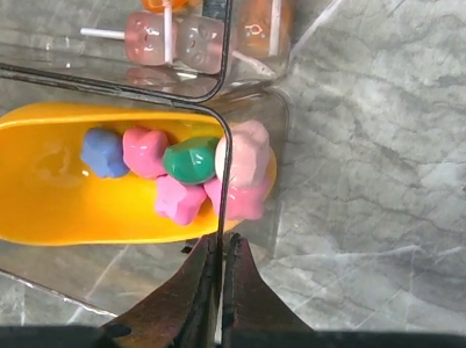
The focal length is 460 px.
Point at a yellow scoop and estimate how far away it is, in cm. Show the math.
Location: (19, 186)
Edge pixels: (40, 103), (40, 244)
Span in pixels = 244 - 103 = 141 px
Physical span ≈ 5.7 cm
Depth = focal length × physical span / span in pixels = 460 × 5.7 / 141 = 18.6 cm
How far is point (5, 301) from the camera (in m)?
0.277
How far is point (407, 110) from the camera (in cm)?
15.9
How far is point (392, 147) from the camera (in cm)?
16.4
